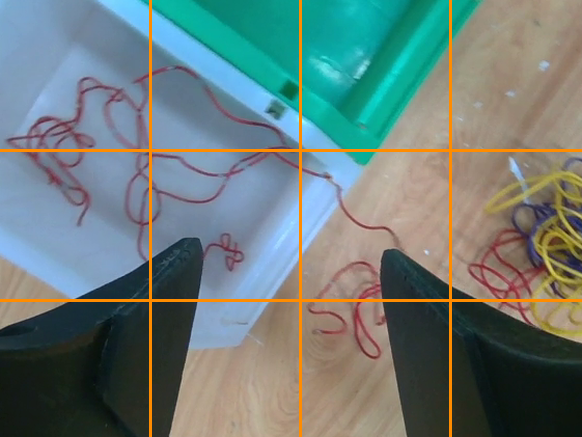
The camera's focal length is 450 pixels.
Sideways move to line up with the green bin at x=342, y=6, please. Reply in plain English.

Just about 1.0 inches to the right.

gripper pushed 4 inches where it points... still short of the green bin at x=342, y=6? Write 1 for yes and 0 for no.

1

